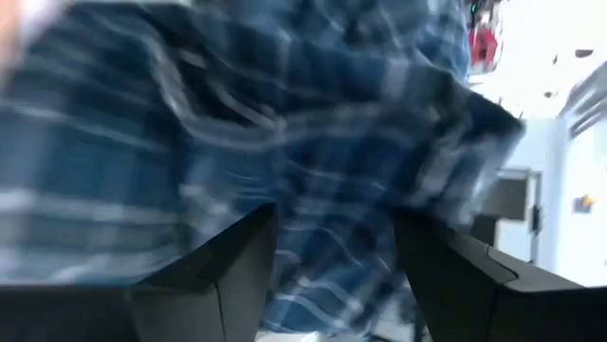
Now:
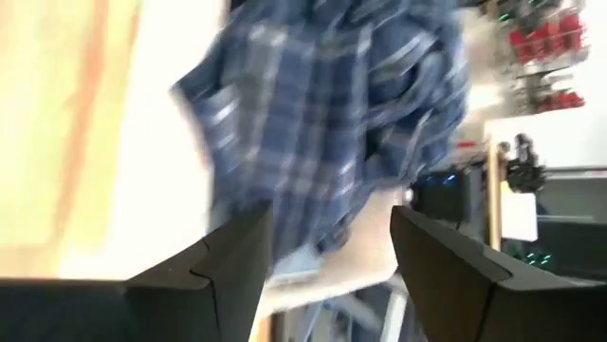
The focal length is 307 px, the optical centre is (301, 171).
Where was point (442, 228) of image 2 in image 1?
on the gripper
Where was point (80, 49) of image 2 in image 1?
out of view
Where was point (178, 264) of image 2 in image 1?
on the gripper
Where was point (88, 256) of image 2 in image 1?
out of view
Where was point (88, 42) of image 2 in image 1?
out of view
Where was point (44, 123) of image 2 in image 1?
out of view
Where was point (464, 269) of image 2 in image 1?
on the gripper
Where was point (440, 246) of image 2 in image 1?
on the gripper
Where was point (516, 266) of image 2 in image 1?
on the gripper
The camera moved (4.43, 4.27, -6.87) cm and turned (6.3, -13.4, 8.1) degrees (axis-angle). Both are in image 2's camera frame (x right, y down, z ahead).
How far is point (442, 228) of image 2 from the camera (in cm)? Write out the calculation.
Match in image 1: it moves with the camera, so can't triangulate
Estimated depth ~ 8.3 cm
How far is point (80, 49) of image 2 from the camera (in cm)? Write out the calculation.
Match in image 1: out of view, so can't triangulate
Estimated depth ~ 34.1 cm
